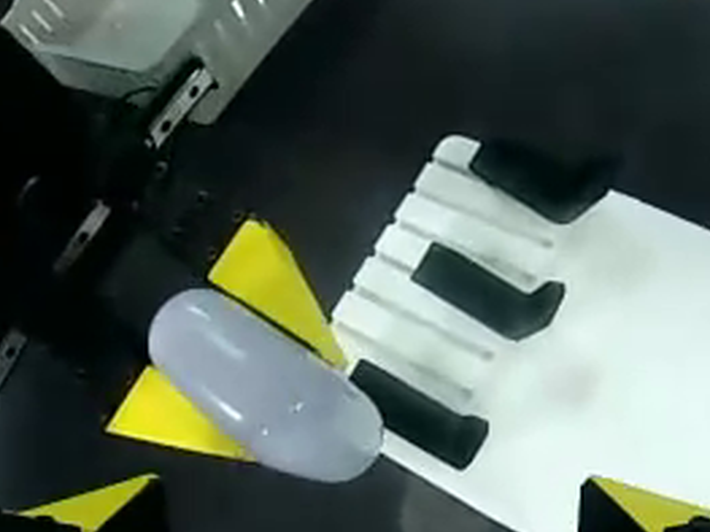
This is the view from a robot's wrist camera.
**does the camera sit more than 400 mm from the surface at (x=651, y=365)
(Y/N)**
N

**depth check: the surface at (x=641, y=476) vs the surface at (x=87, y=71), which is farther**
the surface at (x=87, y=71)

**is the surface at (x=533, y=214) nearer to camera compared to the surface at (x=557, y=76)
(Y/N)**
Y

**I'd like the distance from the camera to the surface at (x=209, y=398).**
108 mm

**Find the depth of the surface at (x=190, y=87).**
178 mm

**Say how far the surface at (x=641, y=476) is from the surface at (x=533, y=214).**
130 mm

